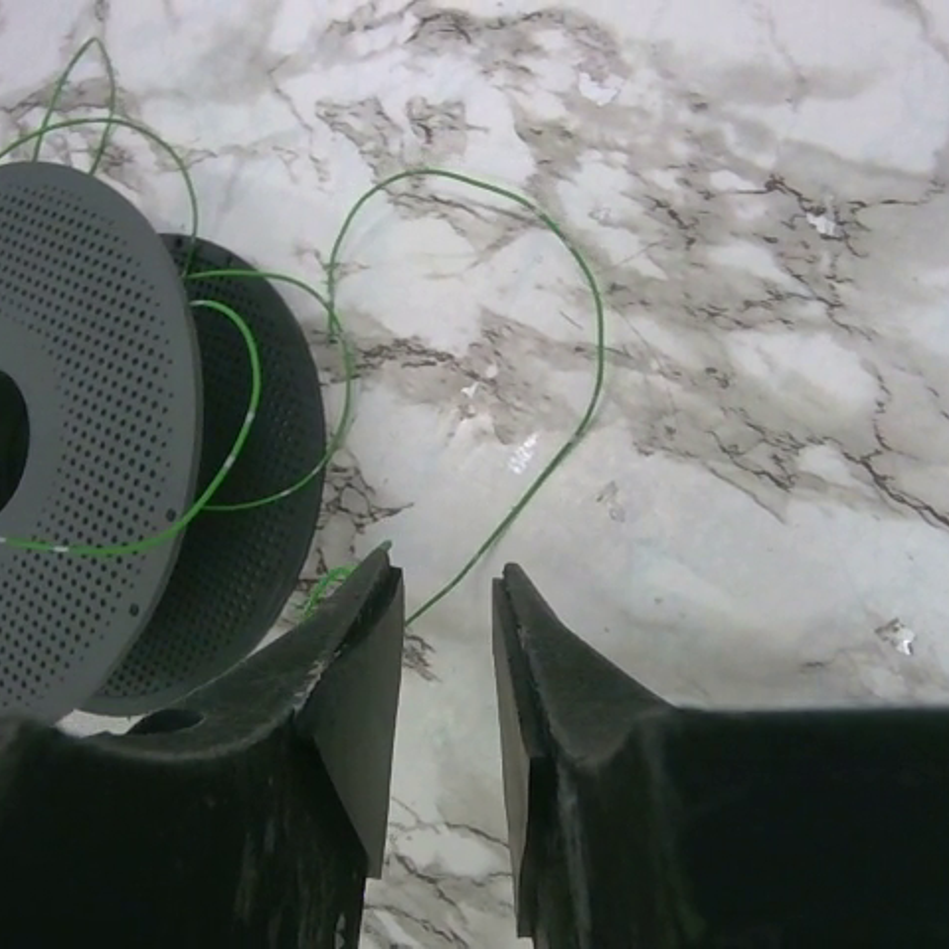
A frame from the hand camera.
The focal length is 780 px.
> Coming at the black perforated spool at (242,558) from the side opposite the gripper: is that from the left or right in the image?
left
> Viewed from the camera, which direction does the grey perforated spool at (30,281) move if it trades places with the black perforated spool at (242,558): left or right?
right
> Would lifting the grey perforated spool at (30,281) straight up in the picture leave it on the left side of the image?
yes
